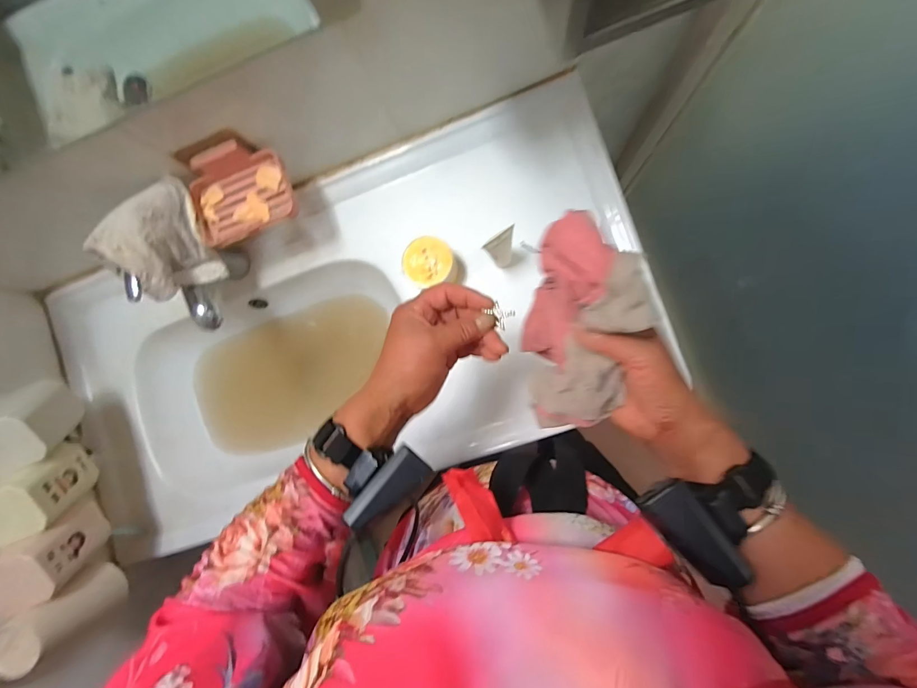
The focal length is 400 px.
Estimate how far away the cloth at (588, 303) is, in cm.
31.5
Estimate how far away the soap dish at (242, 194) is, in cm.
49.9
